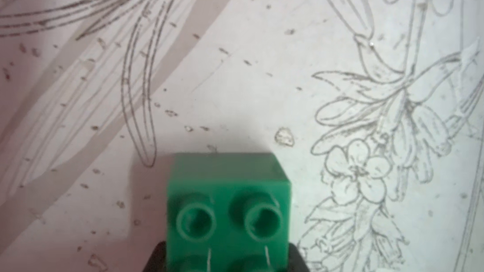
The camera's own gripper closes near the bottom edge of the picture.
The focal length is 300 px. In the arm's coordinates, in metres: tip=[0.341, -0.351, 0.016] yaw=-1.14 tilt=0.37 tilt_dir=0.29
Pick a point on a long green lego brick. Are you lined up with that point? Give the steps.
Long green lego brick: at (228, 237)
Where the gripper would land: (227, 261)
Offset right in the image ≈ -0.001 m
Offset up in the image ≈ 0.018 m
Image right, in the arm's axes = (cos(yaw), sin(yaw)) = (cos(-1.14), sin(-1.14)) = (0.418, -0.909)
Image up, in the arm's axes = (-sin(yaw), cos(yaw)) = (0.909, 0.418)
Move = offset right · image right + offset up · image up = -0.001 · (0.418, -0.909) + 0.018 · (0.909, 0.418) = (0.016, 0.008) m
New position = tip + move = (0.341, -0.351) + (0.016, 0.008) = (0.357, -0.343) m
Distance to move = √(0.016² + 0.008²) = 0.018 m
Lined up (within 0.02 m)? 0.018 < 0.02, so yes
